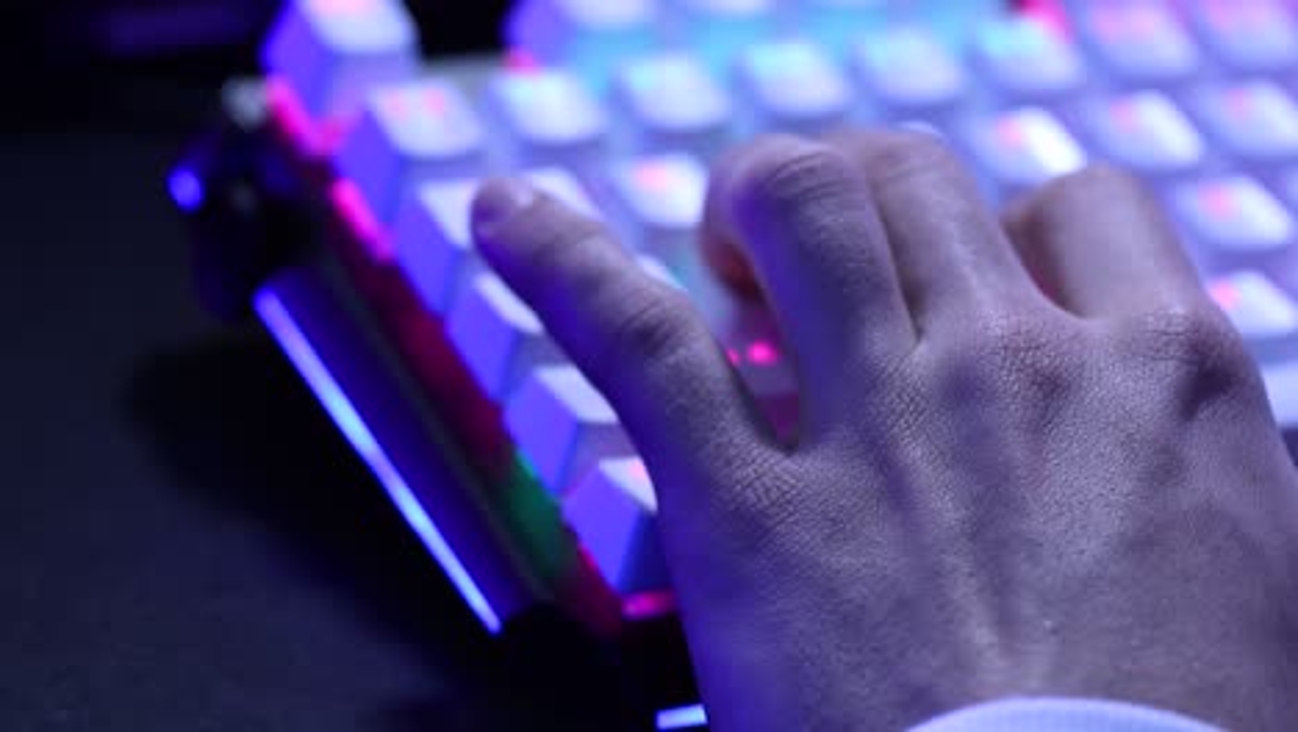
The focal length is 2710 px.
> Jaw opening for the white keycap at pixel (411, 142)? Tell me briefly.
Something like 1.8 centimetres.
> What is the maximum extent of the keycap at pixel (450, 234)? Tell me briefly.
Looks like 2.5 centimetres.
